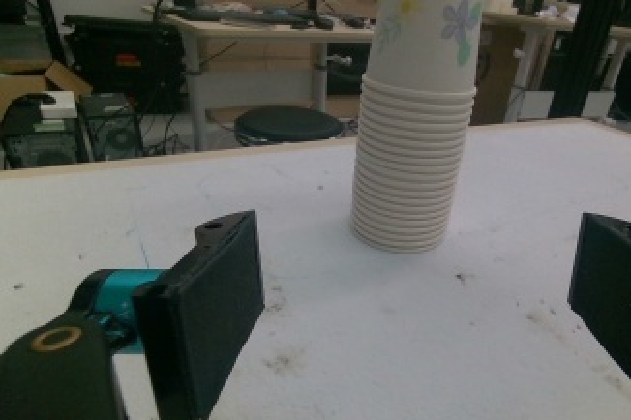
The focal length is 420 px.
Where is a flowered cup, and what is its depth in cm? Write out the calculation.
Location: (426, 31)
Endpoints: (374, 37), (476, 48)
Size in pixels = sqrt((476 - 374)^2 + (48 - 37)^2) = 103 px
True size: about 5.9 cm
Depth = focal length * true size / size in pixels = 420 * 5.9 / 103 = 24.1 cm
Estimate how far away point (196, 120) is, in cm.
168.2
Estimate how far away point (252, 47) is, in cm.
186.4
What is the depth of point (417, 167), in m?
0.26
